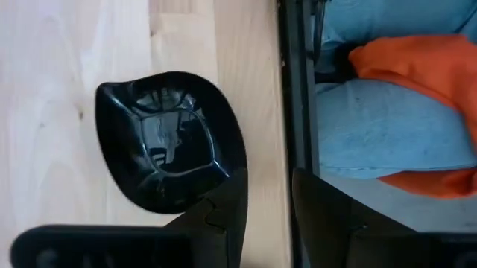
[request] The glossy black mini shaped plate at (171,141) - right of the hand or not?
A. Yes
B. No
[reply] B. No
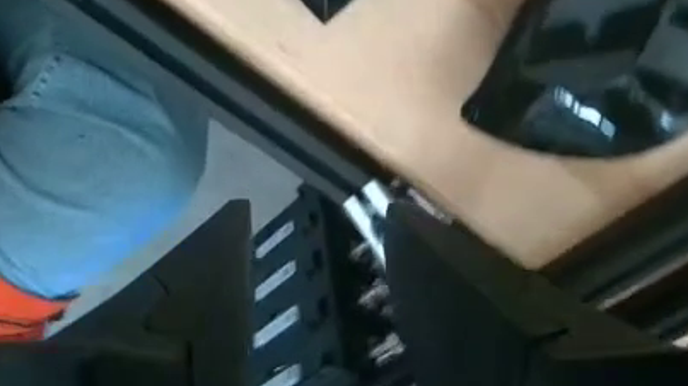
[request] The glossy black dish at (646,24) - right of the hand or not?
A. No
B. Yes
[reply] B. Yes
